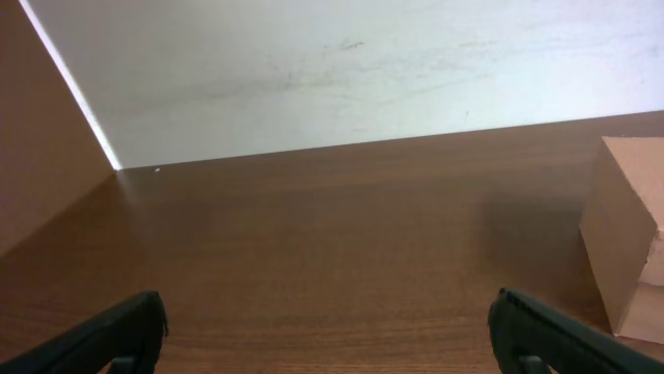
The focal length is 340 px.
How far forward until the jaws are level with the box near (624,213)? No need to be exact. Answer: around 0.14 m
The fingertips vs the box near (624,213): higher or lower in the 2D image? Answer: lower
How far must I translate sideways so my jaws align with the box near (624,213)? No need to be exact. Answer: right by 0.21 m
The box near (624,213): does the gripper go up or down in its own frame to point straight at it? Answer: down
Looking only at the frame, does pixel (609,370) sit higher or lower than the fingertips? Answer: lower
